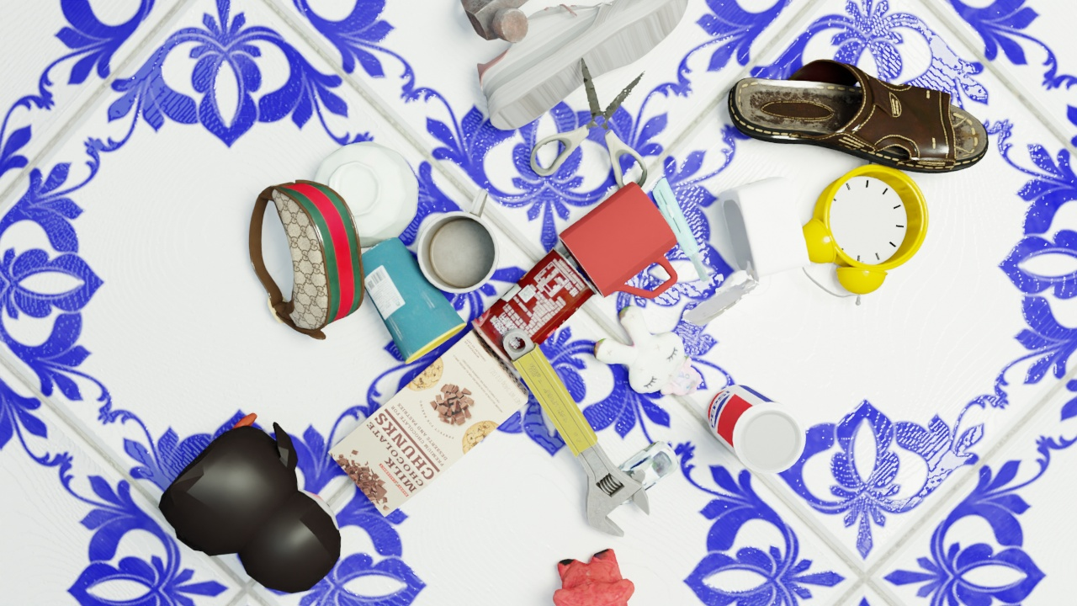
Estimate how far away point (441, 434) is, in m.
0.804
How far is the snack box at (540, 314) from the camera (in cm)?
83.1
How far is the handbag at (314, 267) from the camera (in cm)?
81.7
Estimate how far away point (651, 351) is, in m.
0.831
